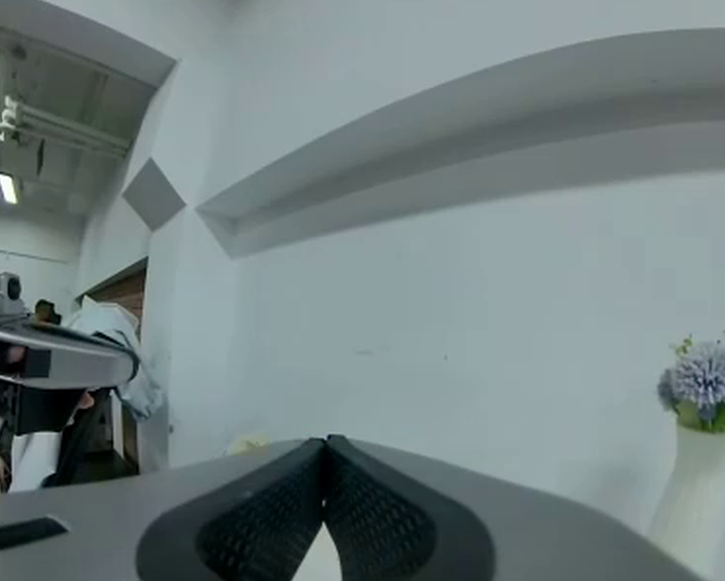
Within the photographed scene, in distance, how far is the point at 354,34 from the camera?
1.816 feet

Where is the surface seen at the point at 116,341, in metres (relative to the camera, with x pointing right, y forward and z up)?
(-0.543, 0.521, -0.113)

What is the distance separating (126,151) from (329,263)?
3.249 m

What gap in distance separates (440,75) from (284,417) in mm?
844

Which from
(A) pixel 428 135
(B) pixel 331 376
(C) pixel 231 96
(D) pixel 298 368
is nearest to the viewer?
(A) pixel 428 135

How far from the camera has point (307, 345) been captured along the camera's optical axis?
0.729m

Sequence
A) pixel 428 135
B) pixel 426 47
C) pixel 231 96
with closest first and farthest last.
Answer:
pixel 426 47 → pixel 428 135 → pixel 231 96

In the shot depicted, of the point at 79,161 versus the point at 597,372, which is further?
the point at 79,161

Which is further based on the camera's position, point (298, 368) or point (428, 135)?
point (298, 368)

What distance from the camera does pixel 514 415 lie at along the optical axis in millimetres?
448

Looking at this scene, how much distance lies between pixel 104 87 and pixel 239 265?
9.131 ft

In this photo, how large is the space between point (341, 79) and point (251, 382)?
0.847 m

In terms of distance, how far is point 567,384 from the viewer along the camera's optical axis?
41.0 centimetres

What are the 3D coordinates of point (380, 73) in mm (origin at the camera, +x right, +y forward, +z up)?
(41, 494, 415)

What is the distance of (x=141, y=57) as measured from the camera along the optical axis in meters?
0.840

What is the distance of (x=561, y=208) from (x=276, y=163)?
60.2 centimetres

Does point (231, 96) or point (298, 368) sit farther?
point (231, 96)

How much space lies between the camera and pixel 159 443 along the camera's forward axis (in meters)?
0.783

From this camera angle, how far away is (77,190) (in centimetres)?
338.3

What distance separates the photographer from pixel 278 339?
0.793m

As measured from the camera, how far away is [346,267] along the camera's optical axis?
2.256 feet

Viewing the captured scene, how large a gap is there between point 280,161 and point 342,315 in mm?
393

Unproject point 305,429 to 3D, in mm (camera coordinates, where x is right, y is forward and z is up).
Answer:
(-140, 696, -354)
